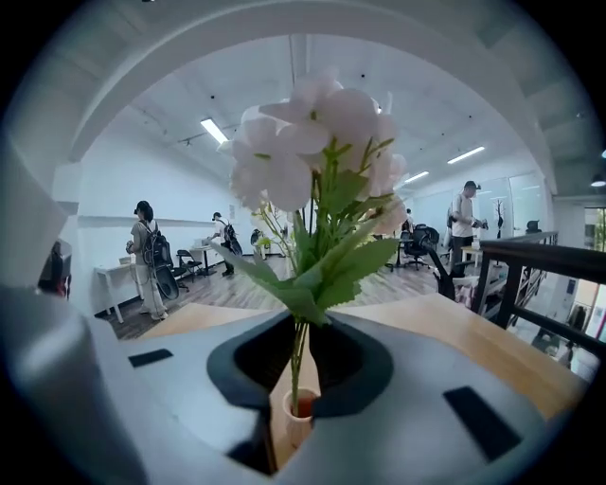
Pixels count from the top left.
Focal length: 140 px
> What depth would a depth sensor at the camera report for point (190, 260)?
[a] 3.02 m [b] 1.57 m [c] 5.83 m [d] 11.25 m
[a]
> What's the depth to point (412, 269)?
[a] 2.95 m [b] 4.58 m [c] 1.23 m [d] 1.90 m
[a]
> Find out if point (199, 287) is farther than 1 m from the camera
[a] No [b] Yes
[b]
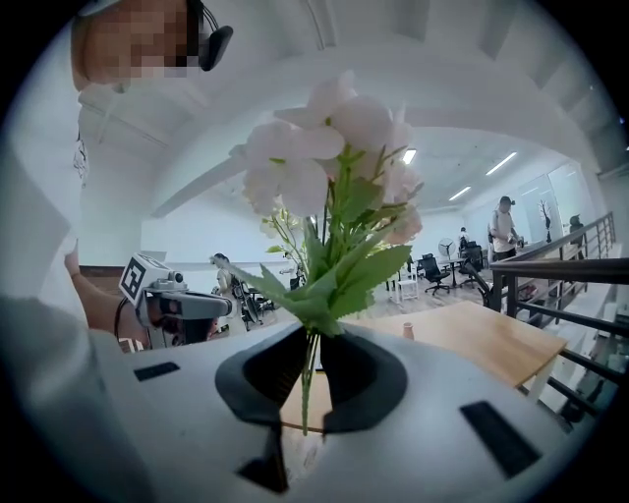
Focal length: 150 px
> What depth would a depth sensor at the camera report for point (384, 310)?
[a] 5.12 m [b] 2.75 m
[b]
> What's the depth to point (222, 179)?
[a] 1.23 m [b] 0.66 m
[a]
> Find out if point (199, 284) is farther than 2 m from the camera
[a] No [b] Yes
[b]
